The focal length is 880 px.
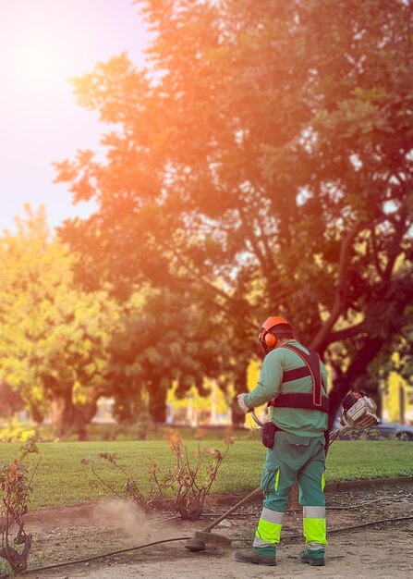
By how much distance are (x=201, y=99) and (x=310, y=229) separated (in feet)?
14.7

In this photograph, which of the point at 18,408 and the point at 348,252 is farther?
the point at 18,408

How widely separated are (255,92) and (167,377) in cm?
2174

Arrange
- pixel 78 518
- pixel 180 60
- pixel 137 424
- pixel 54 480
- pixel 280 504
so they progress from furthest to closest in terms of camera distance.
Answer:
pixel 137 424 → pixel 180 60 → pixel 54 480 → pixel 78 518 → pixel 280 504

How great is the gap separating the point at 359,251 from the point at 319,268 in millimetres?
2798

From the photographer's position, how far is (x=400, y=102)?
790 inches

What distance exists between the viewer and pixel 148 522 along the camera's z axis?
27.7 feet

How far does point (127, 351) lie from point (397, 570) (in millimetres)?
32662

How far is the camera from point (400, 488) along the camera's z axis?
1100 cm

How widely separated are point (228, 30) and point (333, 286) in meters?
7.54

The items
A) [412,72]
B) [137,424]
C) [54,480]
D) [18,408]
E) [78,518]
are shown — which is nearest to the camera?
[78,518]

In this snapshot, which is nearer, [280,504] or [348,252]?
[280,504]

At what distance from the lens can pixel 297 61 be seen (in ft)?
69.3

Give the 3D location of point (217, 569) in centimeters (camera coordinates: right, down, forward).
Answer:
(8, 209, 661)

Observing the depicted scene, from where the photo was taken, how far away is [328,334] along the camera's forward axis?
23344 mm

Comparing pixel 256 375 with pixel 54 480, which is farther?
pixel 256 375

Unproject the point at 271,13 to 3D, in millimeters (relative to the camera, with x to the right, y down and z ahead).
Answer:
(1609, -6862, 21984)

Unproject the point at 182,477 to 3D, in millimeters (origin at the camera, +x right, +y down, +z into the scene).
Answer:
(-232, 1819, 8547)

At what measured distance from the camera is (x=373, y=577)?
619cm

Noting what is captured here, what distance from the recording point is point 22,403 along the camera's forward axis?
50.2 meters

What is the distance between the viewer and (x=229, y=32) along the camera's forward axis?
78.0 ft

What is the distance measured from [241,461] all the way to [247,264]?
15.5 meters

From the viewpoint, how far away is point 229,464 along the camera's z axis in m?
11.2
